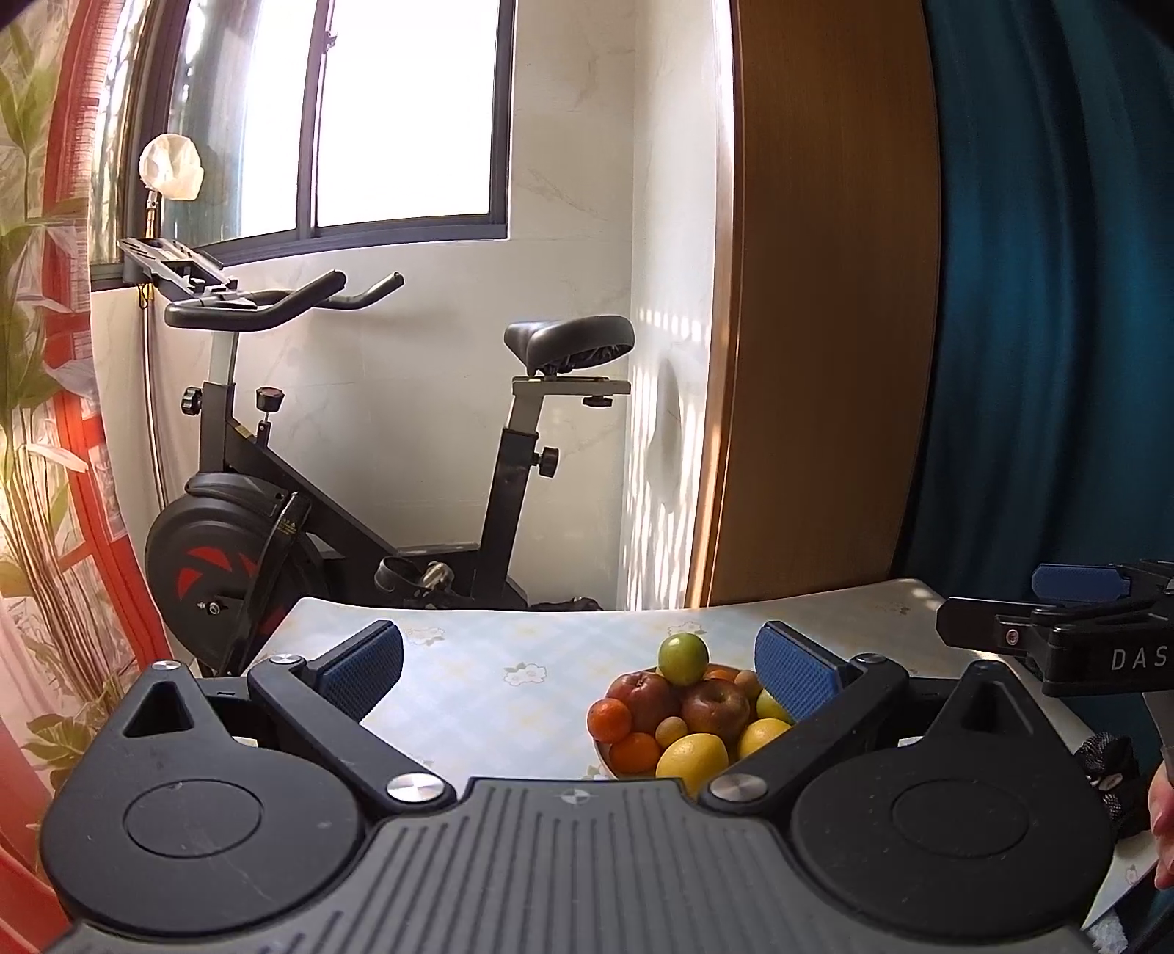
> Width across the green apple at pixel (682, 657), please.
Around 44 mm
> What's the depth to the green apple at pixel (682, 657)?
Around 452 mm
